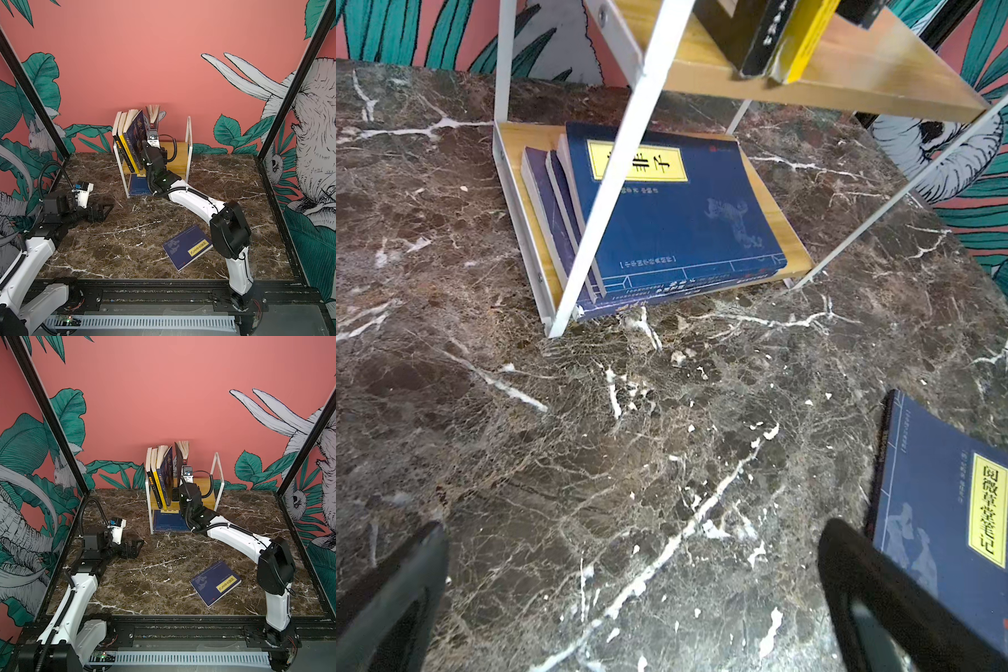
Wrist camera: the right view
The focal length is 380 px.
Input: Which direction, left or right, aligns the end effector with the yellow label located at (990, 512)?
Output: Right
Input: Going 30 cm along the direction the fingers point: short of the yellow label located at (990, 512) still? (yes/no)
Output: No
